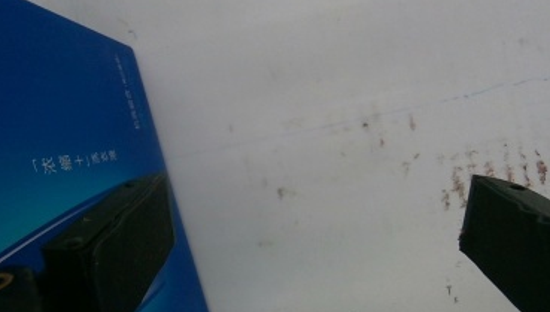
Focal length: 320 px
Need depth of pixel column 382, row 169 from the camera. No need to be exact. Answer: 9in
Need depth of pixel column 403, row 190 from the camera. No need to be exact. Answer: 9in
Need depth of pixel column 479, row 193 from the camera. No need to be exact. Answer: 3in
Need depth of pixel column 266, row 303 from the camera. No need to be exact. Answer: 10in
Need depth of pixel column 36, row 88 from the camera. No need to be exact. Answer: 5in
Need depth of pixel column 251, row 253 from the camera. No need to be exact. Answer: 10in
